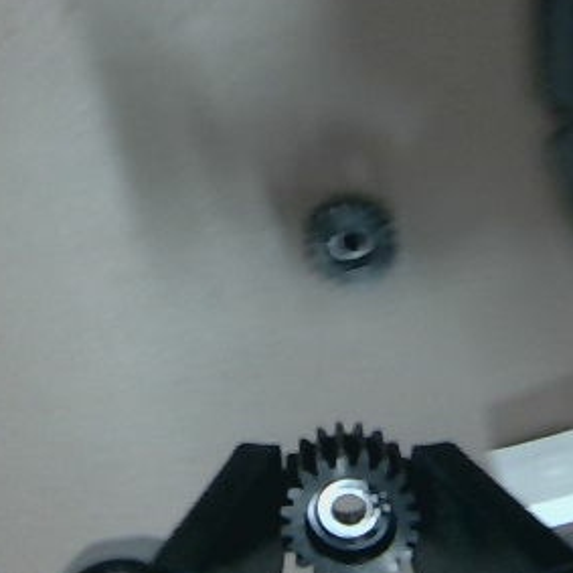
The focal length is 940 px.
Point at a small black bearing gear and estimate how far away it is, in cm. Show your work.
Location: (349, 513)
Opposite edges: (287, 498), (416, 511)
Apparent size = √((416 - 287)² + (511 - 498)²) = 130 px
Physical size ≈ 1.9 cm
Distance = focal length · physical size / apparent size = 940 · 1.9 / 130 = 13.7 cm
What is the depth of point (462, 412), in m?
0.244
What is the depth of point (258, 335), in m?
0.241
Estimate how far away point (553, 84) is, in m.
0.210
